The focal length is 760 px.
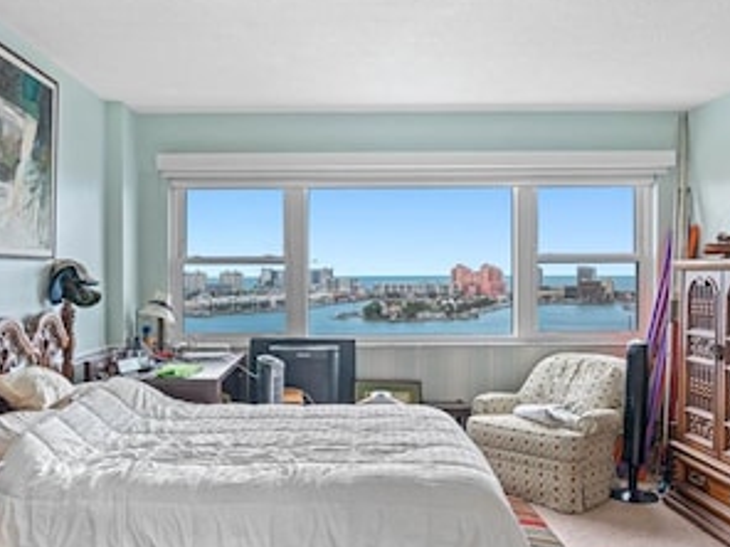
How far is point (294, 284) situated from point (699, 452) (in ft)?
9.09

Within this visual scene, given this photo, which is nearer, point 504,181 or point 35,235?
point 35,235

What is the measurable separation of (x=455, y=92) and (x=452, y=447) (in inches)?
98.2

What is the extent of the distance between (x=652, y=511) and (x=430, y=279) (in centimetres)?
207

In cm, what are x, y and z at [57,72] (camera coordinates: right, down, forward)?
(-167, -109, 406)

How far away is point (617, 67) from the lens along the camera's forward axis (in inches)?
166

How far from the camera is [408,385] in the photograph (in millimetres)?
5351

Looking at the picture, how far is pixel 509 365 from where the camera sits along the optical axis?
5438 mm

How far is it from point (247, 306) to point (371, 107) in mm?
1659

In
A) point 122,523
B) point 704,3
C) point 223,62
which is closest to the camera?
point 122,523

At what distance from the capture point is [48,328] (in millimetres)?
3753

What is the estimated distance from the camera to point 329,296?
18.0 feet

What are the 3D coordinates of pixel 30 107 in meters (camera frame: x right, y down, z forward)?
(-1.60, -0.79, 3.56)

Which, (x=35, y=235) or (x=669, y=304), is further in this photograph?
(x=669, y=304)

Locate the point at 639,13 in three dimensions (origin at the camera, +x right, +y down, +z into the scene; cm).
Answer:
(118, -112, 332)

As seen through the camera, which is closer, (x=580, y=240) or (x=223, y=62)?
(x=223, y=62)

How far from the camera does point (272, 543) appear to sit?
95.3 inches

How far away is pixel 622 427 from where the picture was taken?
472cm

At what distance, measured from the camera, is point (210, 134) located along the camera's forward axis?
533 cm

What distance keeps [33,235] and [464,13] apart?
7.45 ft

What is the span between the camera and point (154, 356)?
4849 mm

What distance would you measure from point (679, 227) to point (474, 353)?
1.66 meters

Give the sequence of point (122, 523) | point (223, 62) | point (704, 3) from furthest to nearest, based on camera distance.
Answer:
point (223, 62)
point (704, 3)
point (122, 523)
